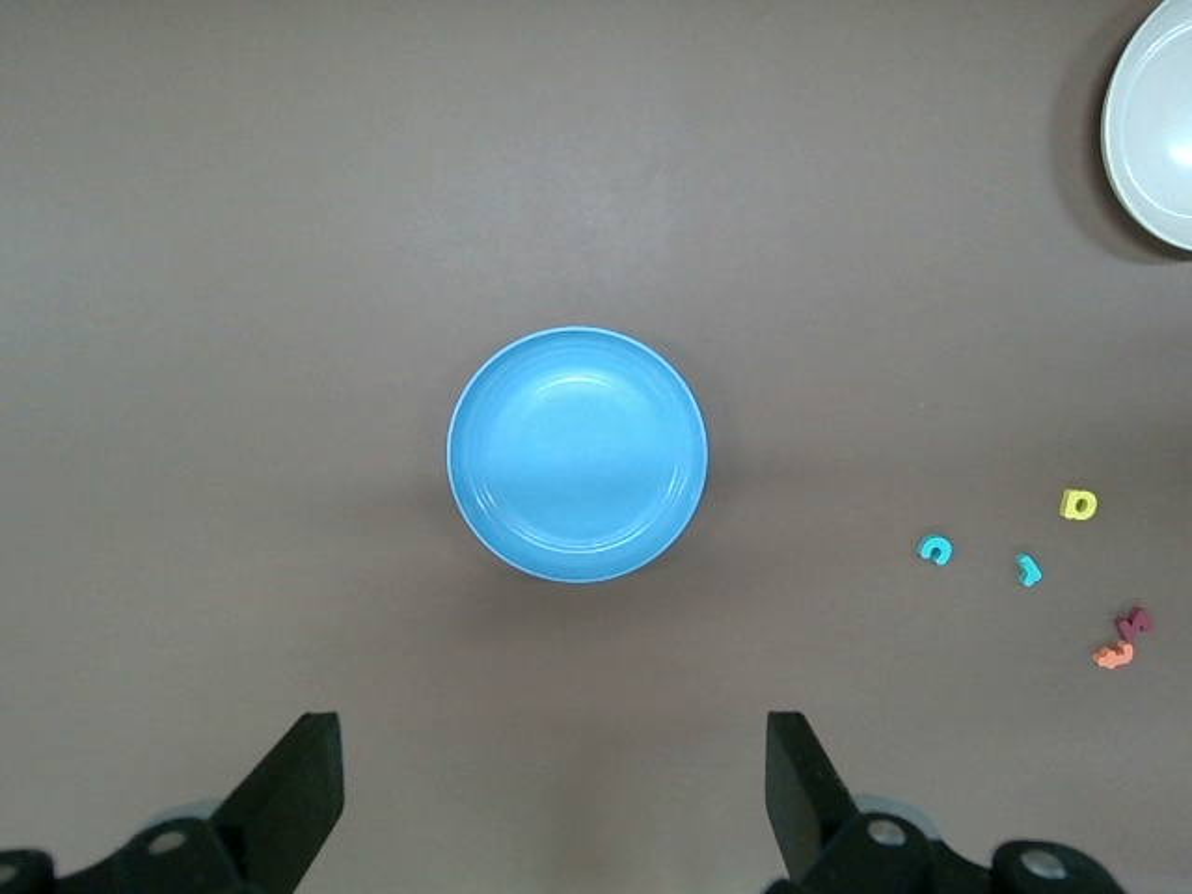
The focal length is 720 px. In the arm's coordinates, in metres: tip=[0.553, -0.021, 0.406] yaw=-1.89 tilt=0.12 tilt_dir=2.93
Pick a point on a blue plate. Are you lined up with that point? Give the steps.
Blue plate: pixel (578, 442)
Going straight down, the gripper lands at: (581, 429)
Gap right in the image ≈ -0.003 m
Gap up in the image ≈ -0.010 m
Image right, in the arm's axes = (cos(yaw), sin(yaw)) = (cos(-1.89), sin(-1.89)) = (-0.314, -0.949)
Image up, in the arm's axes = (-sin(yaw), cos(yaw)) = (0.949, -0.314)
Move = gap right × image right + gap up × image up = -0.003 × (-0.314, -0.949) + (-0.010) × (0.949, -0.314) = (-0.009, 0.006) m
Target = tip + move = (0.553, -0.021) + (-0.009, 0.006) = (0.544, -0.015) m
Distance to move = √((-0.009)² + 0.006²) = 0.011 m
Lined up (within 0.02 m)? 0.011 < 0.02, so yes
